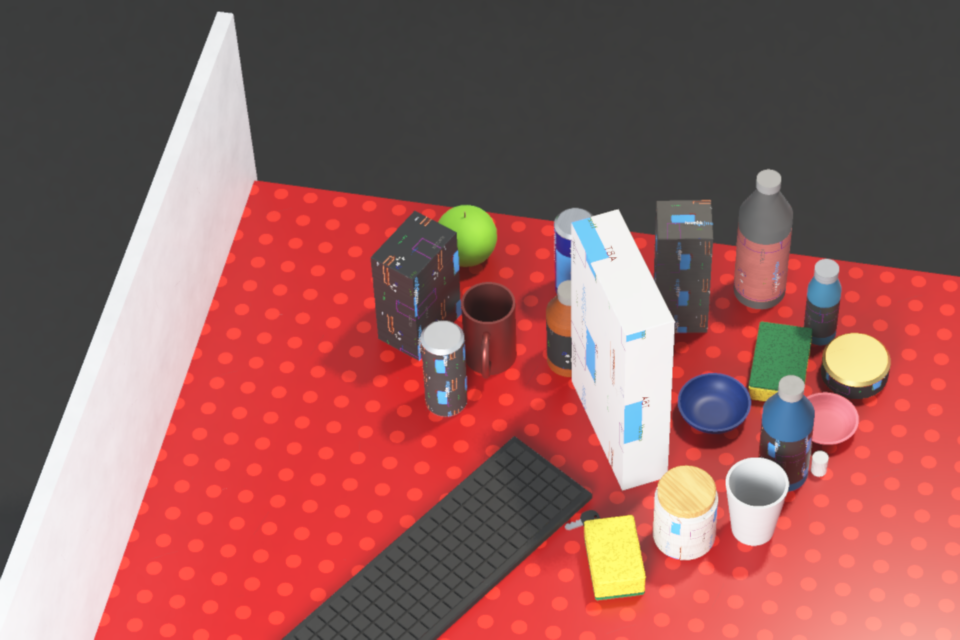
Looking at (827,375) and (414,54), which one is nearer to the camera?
(827,375)

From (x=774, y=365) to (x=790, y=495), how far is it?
179 millimetres

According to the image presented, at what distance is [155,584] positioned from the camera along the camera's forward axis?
121.93 inches

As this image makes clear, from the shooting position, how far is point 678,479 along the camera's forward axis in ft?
10.00

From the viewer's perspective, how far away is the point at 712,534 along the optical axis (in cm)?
307.9

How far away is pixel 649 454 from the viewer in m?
3.12

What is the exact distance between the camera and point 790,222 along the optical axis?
322.7 cm

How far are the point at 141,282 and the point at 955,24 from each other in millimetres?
2051

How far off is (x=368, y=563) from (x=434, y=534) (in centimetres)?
8.7

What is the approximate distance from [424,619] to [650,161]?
1.55 metres

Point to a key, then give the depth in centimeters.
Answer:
[583,518], 313.4 centimeters

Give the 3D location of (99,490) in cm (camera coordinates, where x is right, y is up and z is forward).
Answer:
(-44.0, -19.7, 298.9)

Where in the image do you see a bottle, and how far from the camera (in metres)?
[788,430], 3.058 metres

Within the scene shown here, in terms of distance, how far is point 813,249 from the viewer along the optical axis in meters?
4.28

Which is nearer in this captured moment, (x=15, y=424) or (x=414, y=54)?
(x=15, y=424)

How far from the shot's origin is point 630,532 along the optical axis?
307.8cm

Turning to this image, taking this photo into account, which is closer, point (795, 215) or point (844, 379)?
point (844, 379)

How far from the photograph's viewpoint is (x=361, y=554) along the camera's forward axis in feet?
10.22

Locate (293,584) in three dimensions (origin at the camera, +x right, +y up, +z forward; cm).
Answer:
(-22.3, -31.6, 309.1)
